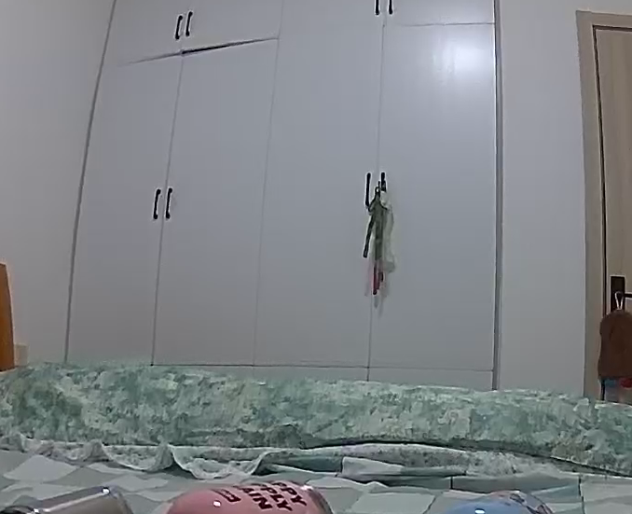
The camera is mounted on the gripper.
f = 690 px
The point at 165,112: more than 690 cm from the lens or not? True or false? False.
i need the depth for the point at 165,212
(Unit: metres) 2.779 m.
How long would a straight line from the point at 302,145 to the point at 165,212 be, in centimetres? 61.0 cm.
